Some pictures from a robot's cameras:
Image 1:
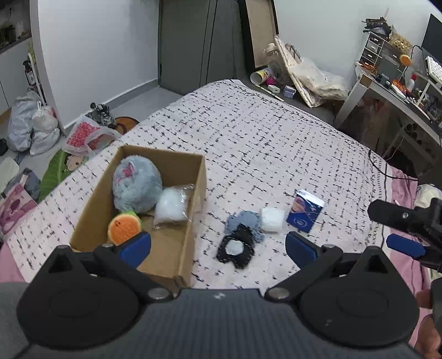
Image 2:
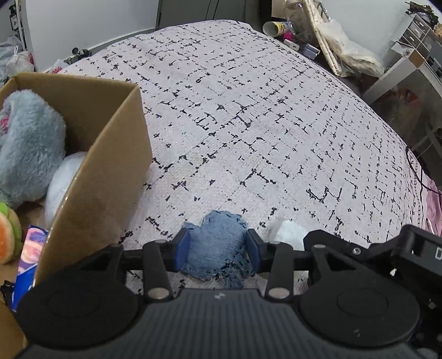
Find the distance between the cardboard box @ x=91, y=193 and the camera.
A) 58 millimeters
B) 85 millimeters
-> B)
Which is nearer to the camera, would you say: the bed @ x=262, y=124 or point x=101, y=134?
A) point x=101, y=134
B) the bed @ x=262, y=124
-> A)
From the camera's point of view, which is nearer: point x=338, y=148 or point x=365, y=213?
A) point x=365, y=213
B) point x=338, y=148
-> A)
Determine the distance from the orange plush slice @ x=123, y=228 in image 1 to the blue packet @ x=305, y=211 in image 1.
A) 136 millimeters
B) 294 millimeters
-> B)
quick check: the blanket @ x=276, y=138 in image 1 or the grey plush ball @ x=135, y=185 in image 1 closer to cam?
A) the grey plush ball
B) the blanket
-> A)
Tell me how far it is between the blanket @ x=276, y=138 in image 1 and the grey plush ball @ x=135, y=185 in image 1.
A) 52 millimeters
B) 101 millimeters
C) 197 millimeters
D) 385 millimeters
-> D)
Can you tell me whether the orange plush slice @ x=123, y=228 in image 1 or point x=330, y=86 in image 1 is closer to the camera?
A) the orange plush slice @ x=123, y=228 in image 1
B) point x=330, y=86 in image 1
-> A)
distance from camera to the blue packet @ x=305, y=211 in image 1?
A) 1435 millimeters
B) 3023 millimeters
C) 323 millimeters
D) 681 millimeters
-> C)
